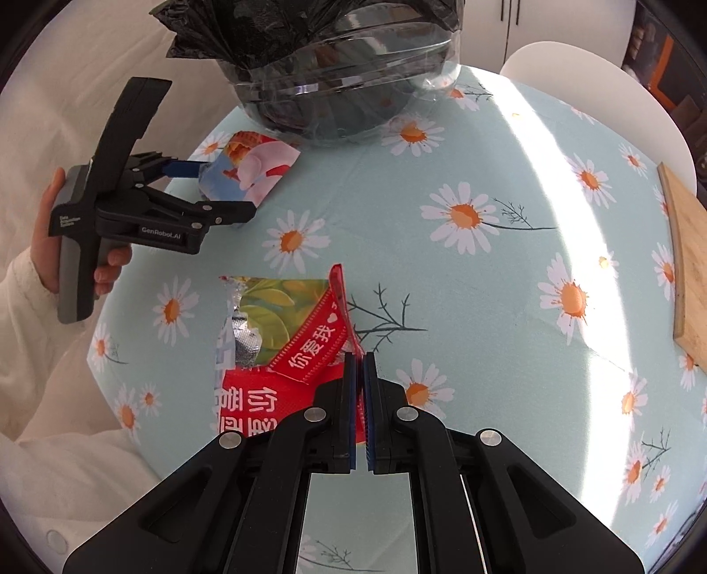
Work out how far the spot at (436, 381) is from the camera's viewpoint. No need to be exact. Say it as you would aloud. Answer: Sixteen centimetres.
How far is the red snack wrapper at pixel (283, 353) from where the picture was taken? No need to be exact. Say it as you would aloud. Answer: Fourteen centimetres.
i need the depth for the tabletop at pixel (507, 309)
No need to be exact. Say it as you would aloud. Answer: Sixteen centimetres.
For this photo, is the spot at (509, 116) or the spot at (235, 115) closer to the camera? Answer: The spot at (509, 116).
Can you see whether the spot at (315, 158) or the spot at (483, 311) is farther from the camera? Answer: The spot at (315, 158).
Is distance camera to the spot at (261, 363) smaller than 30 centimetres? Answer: Yes.
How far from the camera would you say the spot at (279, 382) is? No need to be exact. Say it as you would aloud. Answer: Thirteen centimetres.
